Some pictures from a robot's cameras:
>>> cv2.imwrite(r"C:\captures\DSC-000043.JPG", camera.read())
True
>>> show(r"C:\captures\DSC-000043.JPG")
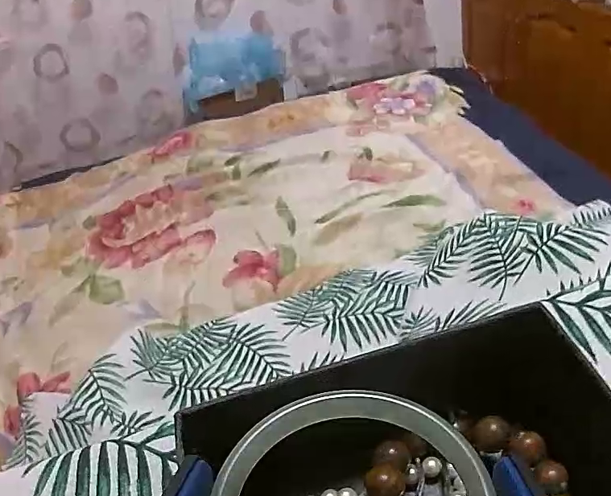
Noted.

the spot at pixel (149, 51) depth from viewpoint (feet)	5.6
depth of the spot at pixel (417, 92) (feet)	4.0
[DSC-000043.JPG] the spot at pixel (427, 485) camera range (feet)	0.5
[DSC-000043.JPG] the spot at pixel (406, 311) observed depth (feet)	1.8
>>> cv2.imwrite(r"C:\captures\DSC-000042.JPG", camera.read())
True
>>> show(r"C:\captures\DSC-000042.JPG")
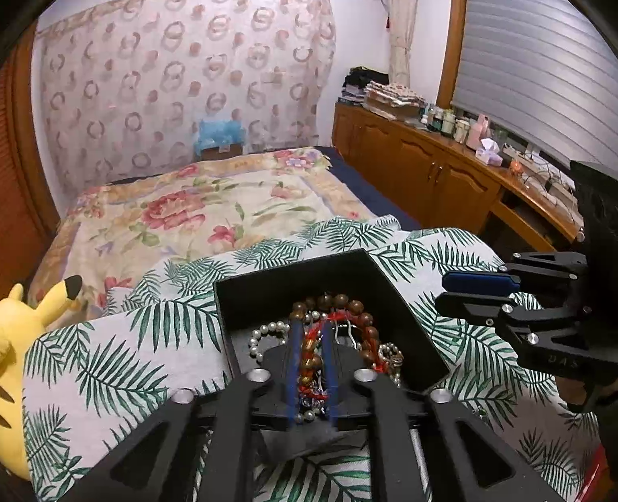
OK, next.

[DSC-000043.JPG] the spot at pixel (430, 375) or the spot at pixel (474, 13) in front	spot at pixel (430, 375)
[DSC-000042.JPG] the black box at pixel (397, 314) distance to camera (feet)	0.6
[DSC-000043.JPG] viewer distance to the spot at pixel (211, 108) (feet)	5.5
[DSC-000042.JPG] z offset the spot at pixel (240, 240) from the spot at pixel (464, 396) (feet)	1.8
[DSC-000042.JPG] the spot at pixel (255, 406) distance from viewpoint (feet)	0.2
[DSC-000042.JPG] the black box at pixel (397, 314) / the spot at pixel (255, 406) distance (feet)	0.5
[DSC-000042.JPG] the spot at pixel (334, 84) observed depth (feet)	5.8
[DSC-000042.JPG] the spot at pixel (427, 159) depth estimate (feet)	4.1
